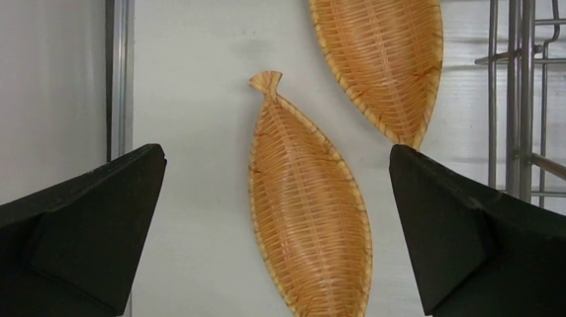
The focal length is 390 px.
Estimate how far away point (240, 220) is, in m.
0.40
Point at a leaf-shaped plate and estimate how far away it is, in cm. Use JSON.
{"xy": [373, 7], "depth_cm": 35.5}
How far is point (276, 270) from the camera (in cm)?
36.3
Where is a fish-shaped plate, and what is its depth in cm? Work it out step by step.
Position in the image: (309, 214)
Endpoints: (252, 223), (360, 192)
Apparent span = sqrt((360 - 252)**2 + (223 - 192)**2) = 112 px
True span ~ 10.5 cm
Distance from the camera = focal length * true span / apparent span = 390 * 10.5 / 112 = 36.6 cm
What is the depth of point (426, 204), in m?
0.11
